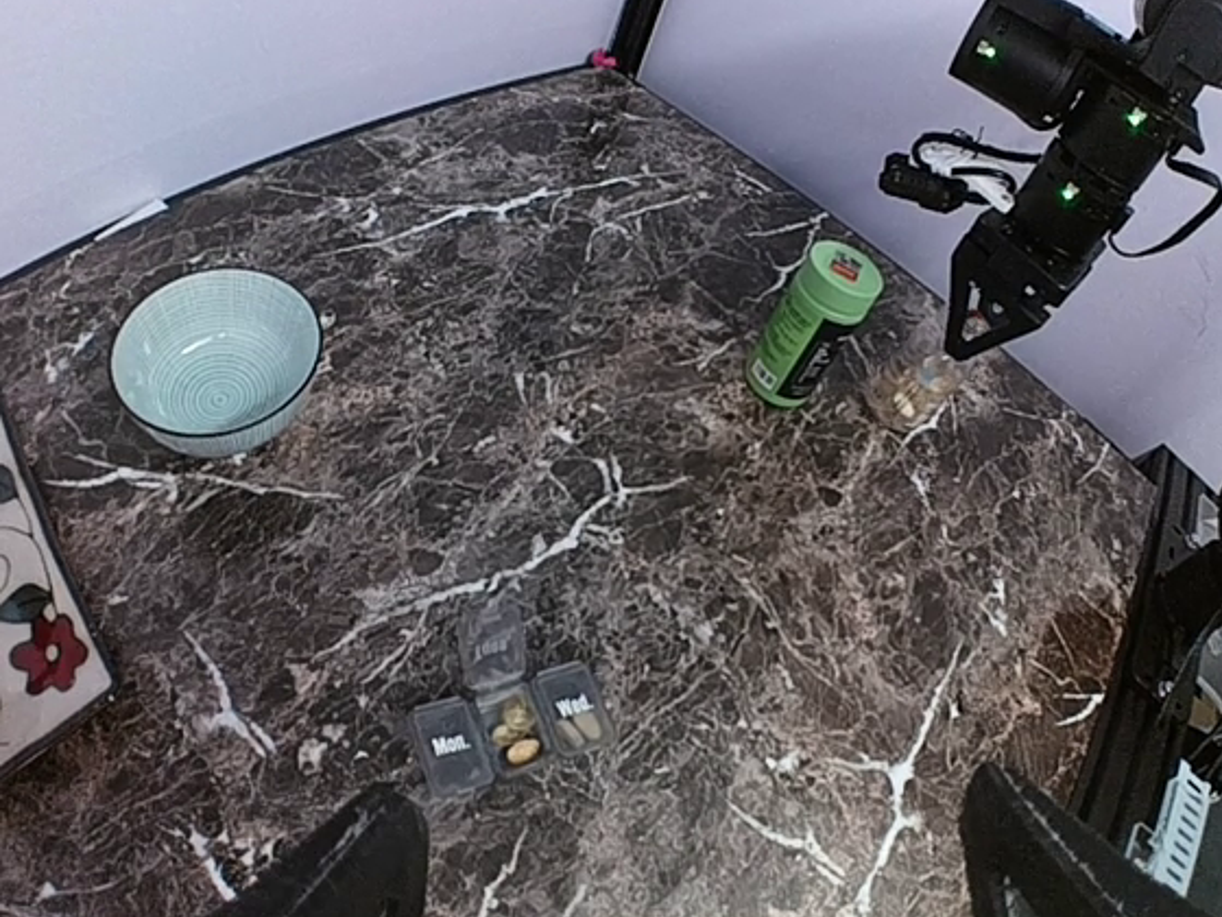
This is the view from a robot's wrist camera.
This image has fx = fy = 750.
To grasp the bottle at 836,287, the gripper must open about 4.4 centimeters.
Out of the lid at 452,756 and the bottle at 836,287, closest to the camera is the lid.
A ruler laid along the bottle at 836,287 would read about 11.4 centimeters.
